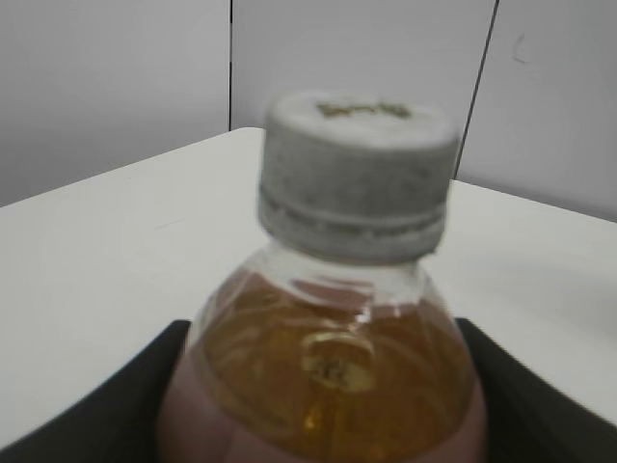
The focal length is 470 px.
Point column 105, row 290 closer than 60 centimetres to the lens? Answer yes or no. yes
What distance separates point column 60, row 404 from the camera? 22.9 centimetres
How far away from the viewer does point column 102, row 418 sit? 7.2 centimetres
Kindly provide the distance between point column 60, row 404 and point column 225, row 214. 22.4 centimetres
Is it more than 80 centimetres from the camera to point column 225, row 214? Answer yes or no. no
